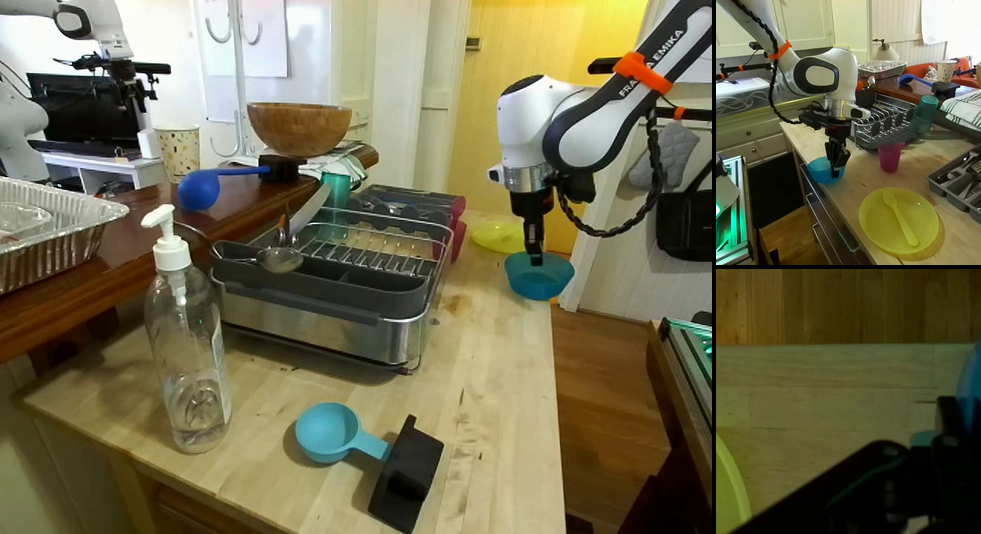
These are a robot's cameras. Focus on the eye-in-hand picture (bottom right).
Find the distance between point [736, 416] and the camera. Answer in a sentence.
Answer: Along the camera's viewing axis, point [736, 416] is 0.236 m out.
Give me the depth of point [720, 372]. Answer in a sentence.
Answer: From the viewpoint of this photo, point [720, 372] is 0.235 m away.
With point [849, 349] as zero, what's the depth of point [960, 285]? Answer in a sentence.
Answer: Relative to point [849, 349], point [960, 285] is further back by 0.831 m.
How far from the camera would you say point [939, 292] is? Answer in a sentence.
Answer: Looking through the camera, point [939, 292] is about 1.061 m away.
What depth does the camera see point [930, 317] at? Answer in a sentence.
Answer: The scene depth at point [930, 317] is 1.073 m.
What depth would a depth sensor at the camera report for point [845, 379]? Answer in a sentence.
Answer: The range from the camera to point [845, 379] is 0.217 m.
